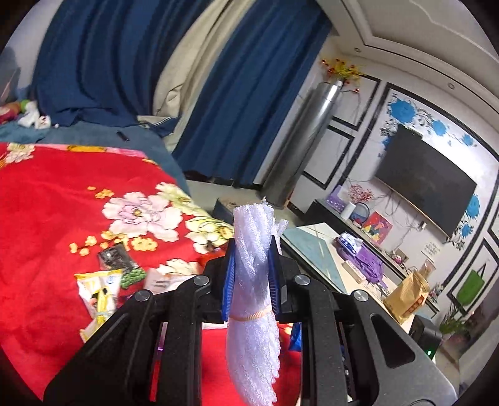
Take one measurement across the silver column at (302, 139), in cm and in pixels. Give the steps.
True size ≈ 37.7 cm
Endpoints: (290, 133), (316, 147)
Apparent size = √((316 − 290)² + (147 − 133)²) = 30 px
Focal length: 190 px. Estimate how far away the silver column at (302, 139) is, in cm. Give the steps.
Distance = focal length × true size ÷ apparent size = 190 × 37.7 ÷ 30 = 238.8 cm
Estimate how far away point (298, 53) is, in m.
1.765
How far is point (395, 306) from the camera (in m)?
0.652
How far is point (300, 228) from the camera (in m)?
1.139
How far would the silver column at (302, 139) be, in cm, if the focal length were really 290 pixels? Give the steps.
Distance = focal length × true size ÷ apparent size = 290 × 37.7 ÷ 30 = 364.4 cm
